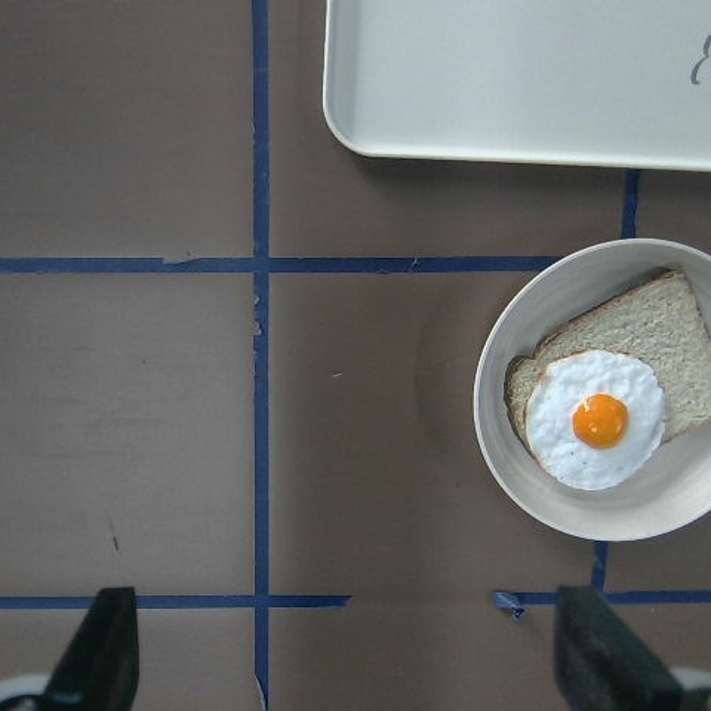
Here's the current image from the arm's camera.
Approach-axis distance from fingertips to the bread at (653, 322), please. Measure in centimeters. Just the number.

29.0

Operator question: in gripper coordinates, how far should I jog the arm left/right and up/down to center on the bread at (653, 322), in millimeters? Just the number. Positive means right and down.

[+221, -48]

